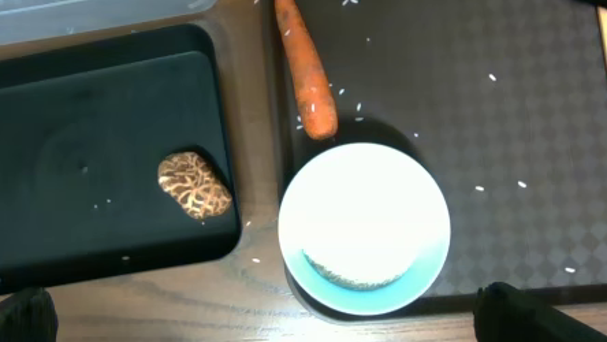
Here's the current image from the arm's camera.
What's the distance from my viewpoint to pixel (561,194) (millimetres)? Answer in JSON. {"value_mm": 367}
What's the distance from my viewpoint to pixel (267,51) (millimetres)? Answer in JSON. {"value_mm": 373}
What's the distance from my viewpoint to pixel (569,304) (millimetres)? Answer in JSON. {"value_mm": 356}
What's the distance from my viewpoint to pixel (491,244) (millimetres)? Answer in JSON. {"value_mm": 364}
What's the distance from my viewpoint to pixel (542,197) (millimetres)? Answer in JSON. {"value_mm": 367}
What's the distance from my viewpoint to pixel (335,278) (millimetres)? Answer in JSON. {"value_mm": 350}
